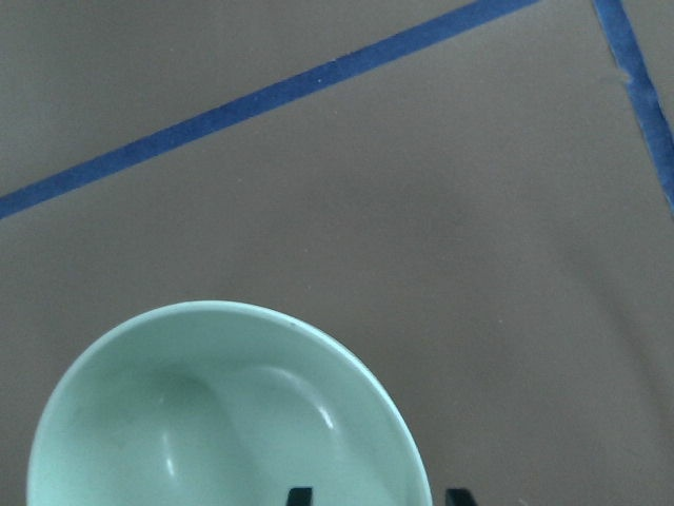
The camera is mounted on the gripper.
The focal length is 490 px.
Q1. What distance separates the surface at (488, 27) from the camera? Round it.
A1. ~8in

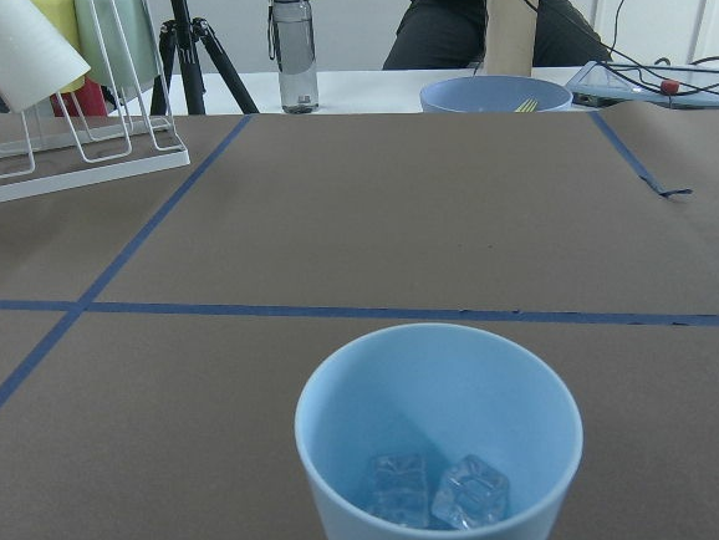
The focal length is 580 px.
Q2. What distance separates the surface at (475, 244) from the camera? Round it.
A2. ~16in

